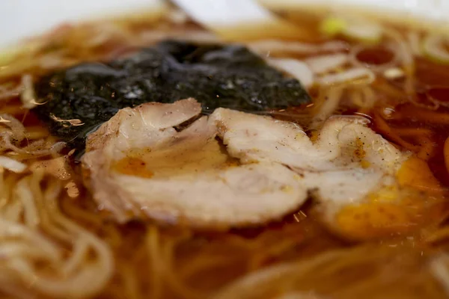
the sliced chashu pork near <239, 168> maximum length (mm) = 90
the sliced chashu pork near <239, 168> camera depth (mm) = 172
